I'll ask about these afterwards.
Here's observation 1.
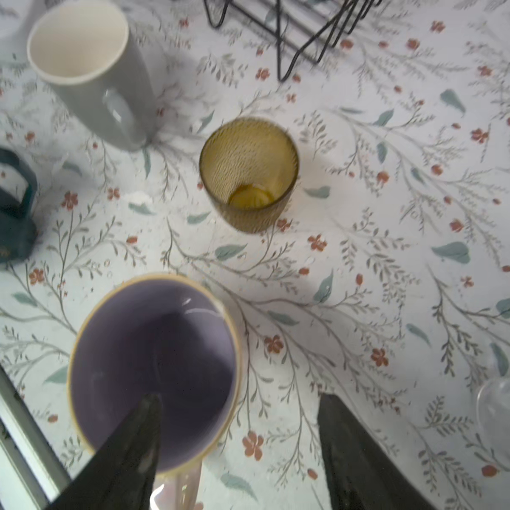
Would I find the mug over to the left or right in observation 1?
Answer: Left
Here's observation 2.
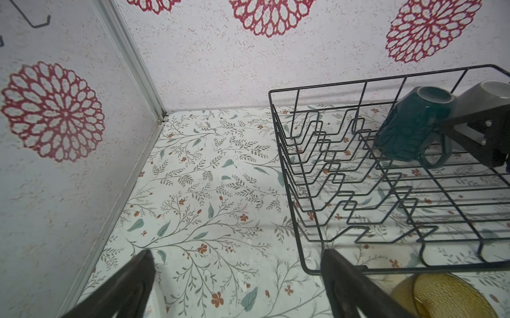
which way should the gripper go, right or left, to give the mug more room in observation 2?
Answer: Left
